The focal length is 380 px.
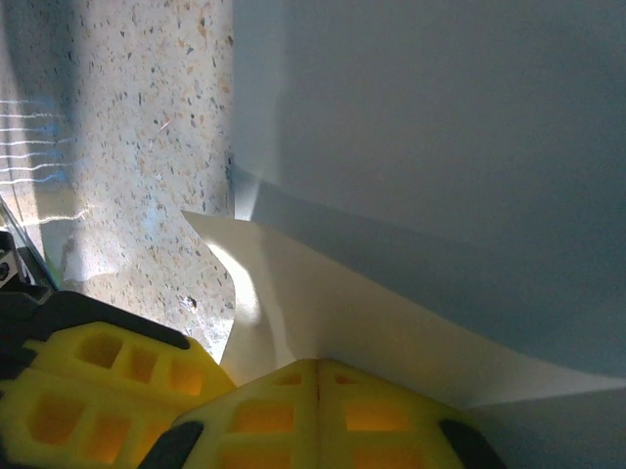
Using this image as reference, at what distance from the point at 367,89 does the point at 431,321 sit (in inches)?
1.68

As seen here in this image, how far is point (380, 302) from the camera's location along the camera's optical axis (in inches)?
2.98

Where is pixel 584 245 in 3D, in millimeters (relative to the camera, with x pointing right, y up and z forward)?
(35, -1, 49)

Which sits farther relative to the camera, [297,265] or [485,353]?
[297,265]

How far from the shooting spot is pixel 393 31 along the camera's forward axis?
61mm

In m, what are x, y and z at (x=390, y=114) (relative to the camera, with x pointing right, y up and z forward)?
(0.013, 0.021, 0.065)

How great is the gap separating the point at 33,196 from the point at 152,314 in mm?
223

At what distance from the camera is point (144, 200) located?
14.8 cm

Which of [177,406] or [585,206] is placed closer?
[585,206]

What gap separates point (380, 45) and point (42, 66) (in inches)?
8.77

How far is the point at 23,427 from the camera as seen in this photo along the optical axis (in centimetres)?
7.6

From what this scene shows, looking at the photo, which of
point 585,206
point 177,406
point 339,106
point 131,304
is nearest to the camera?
point 585,206

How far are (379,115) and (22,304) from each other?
0.100 meters

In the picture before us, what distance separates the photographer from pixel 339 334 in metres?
0.086

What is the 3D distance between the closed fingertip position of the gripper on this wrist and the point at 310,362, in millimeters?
9

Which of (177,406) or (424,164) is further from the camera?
(177,406)

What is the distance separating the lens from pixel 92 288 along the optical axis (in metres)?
0.242

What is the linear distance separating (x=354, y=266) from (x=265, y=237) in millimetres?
28

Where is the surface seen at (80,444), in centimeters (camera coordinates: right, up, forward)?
(-4.8, -4.2, 7.8)

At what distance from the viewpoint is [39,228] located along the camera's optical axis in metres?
0.326

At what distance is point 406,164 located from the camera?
0.065 metres

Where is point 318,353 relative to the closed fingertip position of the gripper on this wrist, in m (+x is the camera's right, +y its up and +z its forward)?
(0.000, 0.007, 0.000)

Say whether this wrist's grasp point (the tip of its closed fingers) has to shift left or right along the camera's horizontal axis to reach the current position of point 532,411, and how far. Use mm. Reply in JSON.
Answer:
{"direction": "right", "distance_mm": 33}

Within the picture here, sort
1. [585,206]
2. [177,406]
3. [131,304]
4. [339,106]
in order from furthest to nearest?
[131,304], [177,406], [339,106], [585,206]

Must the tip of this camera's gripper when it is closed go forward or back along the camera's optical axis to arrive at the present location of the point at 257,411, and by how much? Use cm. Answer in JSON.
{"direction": "back", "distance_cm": 2.1}

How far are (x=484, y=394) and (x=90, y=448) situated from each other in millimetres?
79

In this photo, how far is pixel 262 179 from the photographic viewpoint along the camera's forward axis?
93mm
